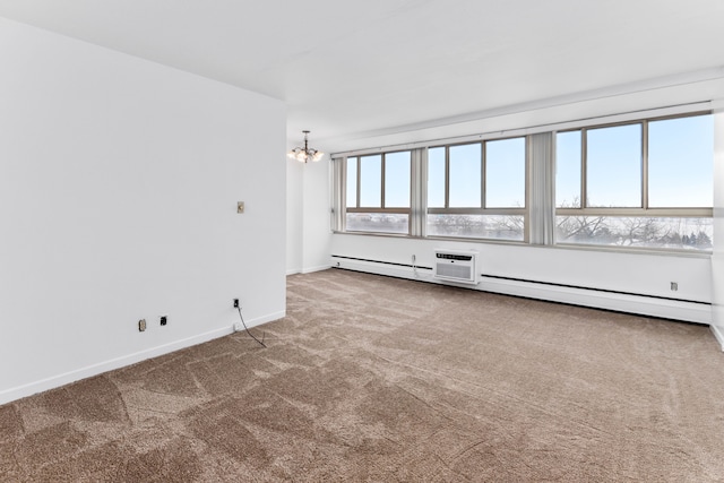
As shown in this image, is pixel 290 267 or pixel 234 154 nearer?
pixel 234 154

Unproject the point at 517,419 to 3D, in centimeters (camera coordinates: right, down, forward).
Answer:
(102, 117, 234)

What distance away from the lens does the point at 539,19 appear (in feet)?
8.44

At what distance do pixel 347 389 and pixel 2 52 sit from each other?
3.41 meters

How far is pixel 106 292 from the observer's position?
3.00m

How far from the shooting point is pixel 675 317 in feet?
14.6

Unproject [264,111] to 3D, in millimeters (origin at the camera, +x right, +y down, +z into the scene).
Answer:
(-1138, -1513, 4145)

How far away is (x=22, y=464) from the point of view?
1896mm

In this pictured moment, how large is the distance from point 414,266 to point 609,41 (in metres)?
4.75

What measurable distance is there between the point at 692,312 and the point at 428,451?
171 inches

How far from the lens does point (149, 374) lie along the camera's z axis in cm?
295

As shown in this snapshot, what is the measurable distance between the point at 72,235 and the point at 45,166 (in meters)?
0.54

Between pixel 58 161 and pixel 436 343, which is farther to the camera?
pixel 436 343

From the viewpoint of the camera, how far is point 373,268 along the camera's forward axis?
301 inches

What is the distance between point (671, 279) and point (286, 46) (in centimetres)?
524

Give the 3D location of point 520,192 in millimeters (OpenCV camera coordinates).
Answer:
(2623, -803, 5883)

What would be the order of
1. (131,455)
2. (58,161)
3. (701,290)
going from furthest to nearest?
(701,290), (58,161), (131,455)

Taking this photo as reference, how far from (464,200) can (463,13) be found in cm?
433

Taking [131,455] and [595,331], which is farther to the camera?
[595,331]

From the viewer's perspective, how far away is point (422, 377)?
9.66 feet

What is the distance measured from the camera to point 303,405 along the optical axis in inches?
98.2

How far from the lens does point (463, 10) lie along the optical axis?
243 cm

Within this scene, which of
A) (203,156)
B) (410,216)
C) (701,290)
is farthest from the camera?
(410,216)
